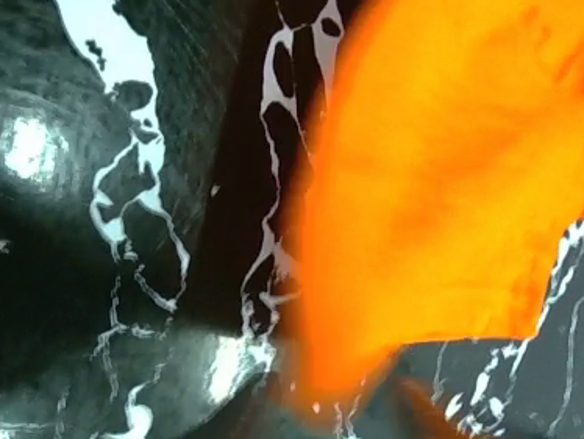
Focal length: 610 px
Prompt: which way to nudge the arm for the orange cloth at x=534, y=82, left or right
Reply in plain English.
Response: The lateral correction needed for the orange cloth at x=534, y=82 is to the right.

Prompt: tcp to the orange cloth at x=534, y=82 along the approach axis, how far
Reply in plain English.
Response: Measured along the approach axis, the fingertips are short of the orange cloth at x=534, y=82 by 12.9 cm.

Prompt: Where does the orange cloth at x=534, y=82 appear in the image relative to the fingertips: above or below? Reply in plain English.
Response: The orange cloth at x=534, y=82 appears above the fingertips in the image.

